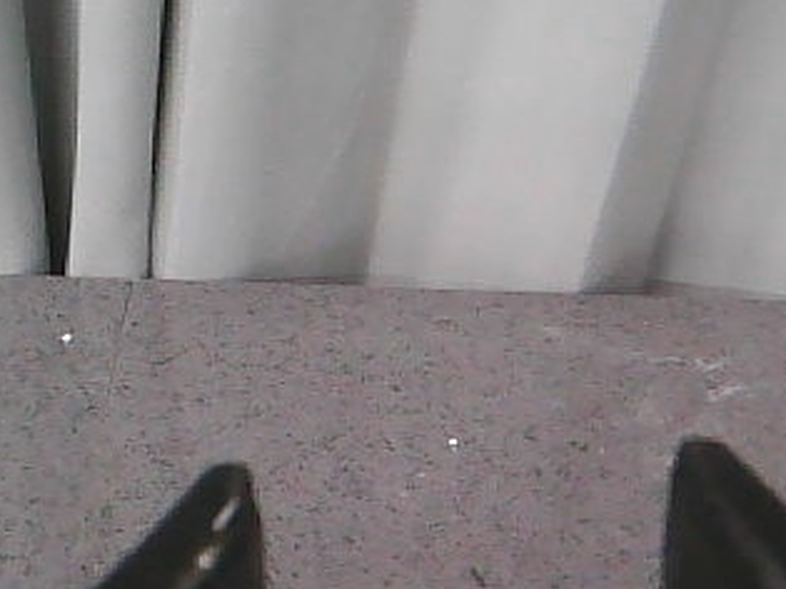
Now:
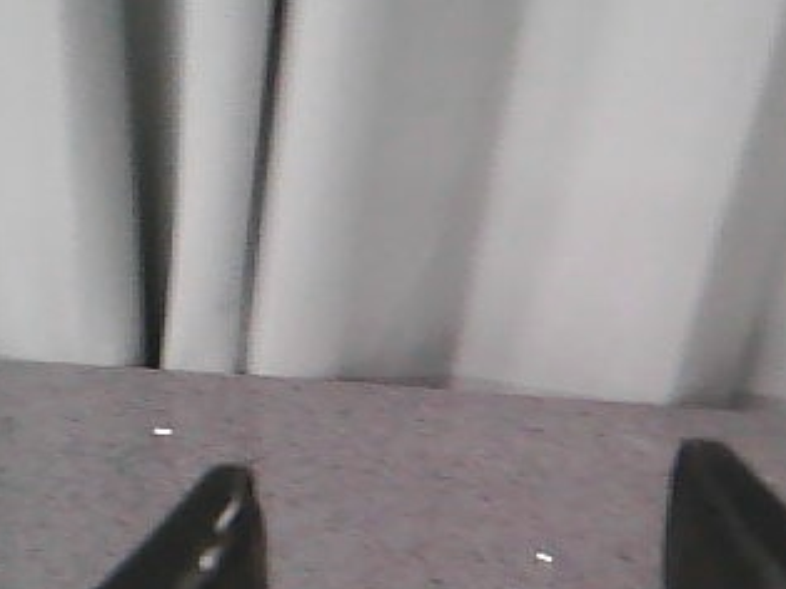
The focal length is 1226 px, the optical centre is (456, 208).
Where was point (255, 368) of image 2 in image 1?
[162, 271]
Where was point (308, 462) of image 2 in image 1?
[215, 362]
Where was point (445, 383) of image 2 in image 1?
[356, 280]
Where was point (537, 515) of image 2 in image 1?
[445, 403]
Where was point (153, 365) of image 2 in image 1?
[56, 271]
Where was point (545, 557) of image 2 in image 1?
[454, 442]
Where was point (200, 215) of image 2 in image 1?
[92, 117]
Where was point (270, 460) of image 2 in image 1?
[178, 361]
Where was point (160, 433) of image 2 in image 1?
[64, 338]
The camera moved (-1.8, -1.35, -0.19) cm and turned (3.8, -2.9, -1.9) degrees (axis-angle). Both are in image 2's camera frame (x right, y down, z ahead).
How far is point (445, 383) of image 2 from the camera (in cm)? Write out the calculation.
Same point in image 1: (356, 280)
Lens distortion: small
With the camera's turn undone = (356, 280) rotated by (-3.8, 2.9, 1.9) degrees = (414, 359)
Parallax in x = 414 - 445 = -31 px
Pixels from centre = 414 - 456 = -42 px
Depth = (focal length × move right - pixels from centre × move ahead) / parallax = (1226 × (-1.8) - (-42) × (-0.19)) / (-31) = (-2206.8 - 7.98) / (-31) = -2214.78 / (-31) = 71.4 cm
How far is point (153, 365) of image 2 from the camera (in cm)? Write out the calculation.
Same point in image 1: (56, 271)
Lens distortion: small
With the camera's turn undone = (56, 271) rotated by (-3.8, 2.9, 1.9) degrees = (119, 339)
Parallax in x = 119 - 153 = -34 px
Pixels from centre = 119 - 456 = -337 px
Depth = (focal length × move right - pixels from centre × move ahead) / parallax = (1226 × (-1.8) - (-337) × (-0.19)) / (-34) = (-2206.8 - 64.03) / (-34) = -2270.83 / (-34) = 66.8 cm
